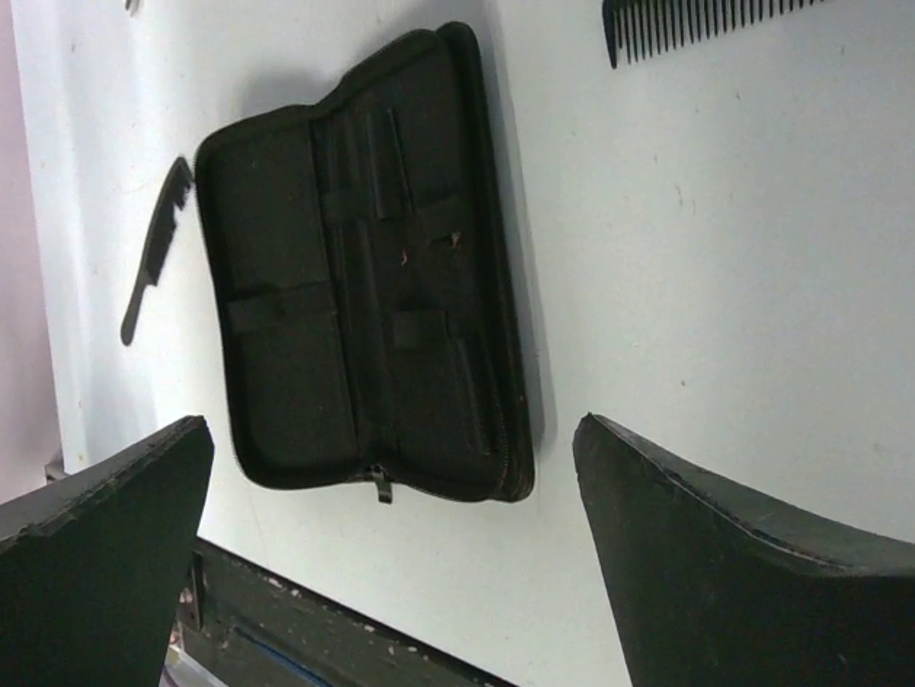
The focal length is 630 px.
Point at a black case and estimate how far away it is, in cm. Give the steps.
Pixel: (349, 207)
Endpoints: (333, 91), (389, 499)
Apparent span = √((389 − 333)² + (499 − 91)²) = 412 px
Physical span ≈ 23.1 cm
Distance = focal length × physical span / apparent span = 630 × 23.1 / 412 = 35.3 cm
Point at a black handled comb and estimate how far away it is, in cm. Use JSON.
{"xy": [178, 185], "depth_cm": 49.1}
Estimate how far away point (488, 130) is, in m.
0.271
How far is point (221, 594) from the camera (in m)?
0.519
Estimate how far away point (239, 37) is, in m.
0.412
